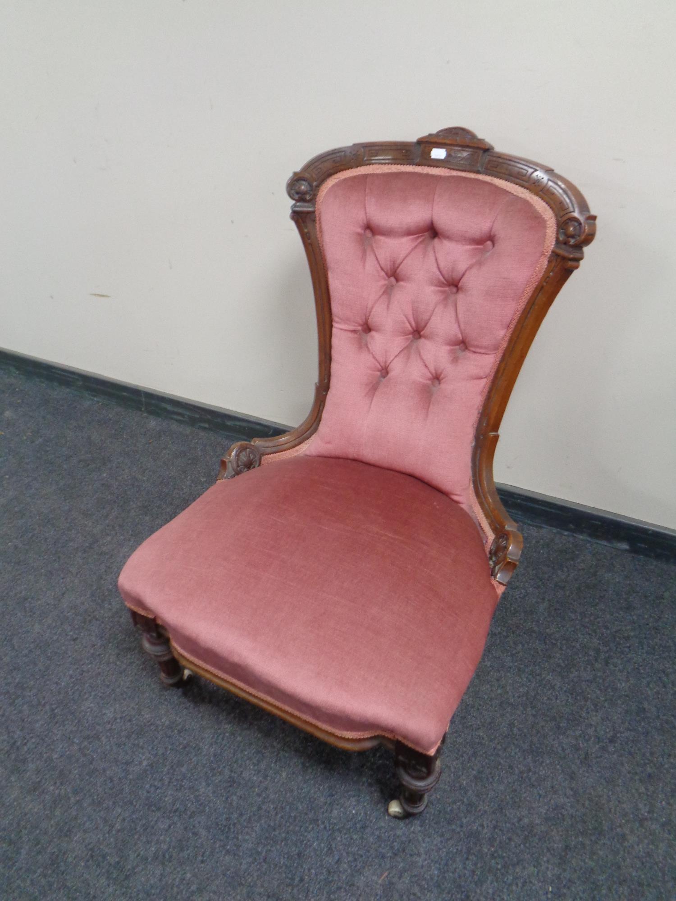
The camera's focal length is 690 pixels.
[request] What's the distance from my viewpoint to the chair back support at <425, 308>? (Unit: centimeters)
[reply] 103.5 cm.
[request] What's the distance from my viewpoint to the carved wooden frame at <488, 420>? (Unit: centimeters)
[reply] 106.0 cm.
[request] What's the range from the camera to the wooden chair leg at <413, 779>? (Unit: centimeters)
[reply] 94.8 cm.
